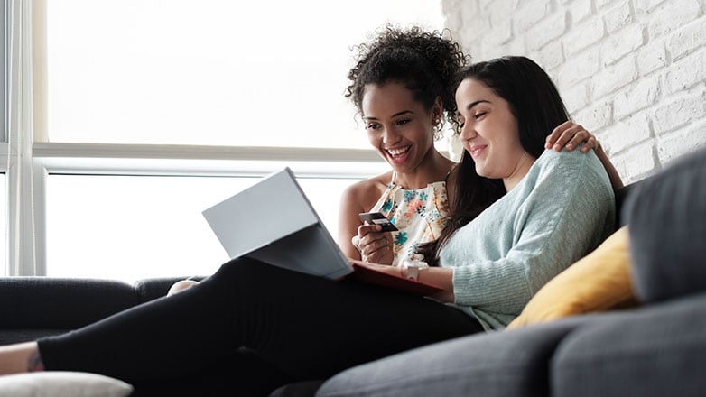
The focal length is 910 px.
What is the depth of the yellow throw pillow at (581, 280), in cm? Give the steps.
Endpoints: (507, 327), (629, 235)
True size ≈ 22.4 cm
Size in the image = √((629 − 507)² + (327 − 235)²) = 153 px
Depth = focal length × true size / size in the image = 910 × 22.4 / 153 = 133.2 cm
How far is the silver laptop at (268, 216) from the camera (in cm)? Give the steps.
Endpoints: (272, 174), (338, 278)
True size ≈ 23.5 cm
Size in the image = √((338 − 272)² + (278 − 174)²) = 123 px
Depth = focal length × true size / size in the image = 910 × 23.5 / 123 = 173.9 cm
